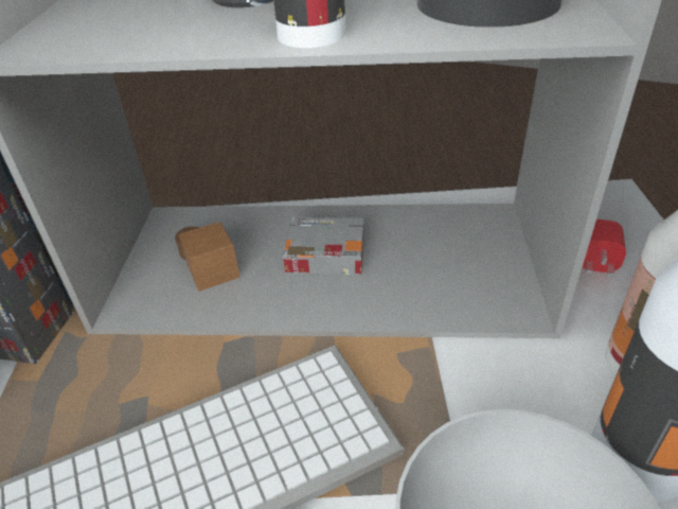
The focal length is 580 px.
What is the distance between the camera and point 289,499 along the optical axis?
0.460 metres

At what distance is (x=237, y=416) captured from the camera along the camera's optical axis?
518 millimetres

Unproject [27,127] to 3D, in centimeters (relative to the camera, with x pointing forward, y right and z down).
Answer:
(50.4, -27.3, -11.1)

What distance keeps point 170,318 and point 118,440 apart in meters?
0.153

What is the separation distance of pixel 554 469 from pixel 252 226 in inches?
17.69

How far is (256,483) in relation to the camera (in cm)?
47.2

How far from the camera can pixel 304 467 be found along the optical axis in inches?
18.82

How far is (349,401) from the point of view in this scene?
52.5cm

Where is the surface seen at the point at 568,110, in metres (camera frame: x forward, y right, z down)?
(0.544, 0.212, -0.133)

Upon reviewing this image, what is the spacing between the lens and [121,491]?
1.533ft

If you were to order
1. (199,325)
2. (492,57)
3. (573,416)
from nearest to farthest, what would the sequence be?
(492,57), (573,416), (199,325)

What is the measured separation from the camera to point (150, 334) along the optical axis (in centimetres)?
62.1

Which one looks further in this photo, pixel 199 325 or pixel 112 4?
pixel 199 325

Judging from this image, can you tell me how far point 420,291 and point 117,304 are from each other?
33.8 cm

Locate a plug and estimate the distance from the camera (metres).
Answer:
(605, 248), 0.646 metres

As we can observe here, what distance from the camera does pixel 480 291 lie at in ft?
2.099

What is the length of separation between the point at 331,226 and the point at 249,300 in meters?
0.133

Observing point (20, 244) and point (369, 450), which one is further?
point (20, 244)

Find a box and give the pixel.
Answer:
(324, 246)
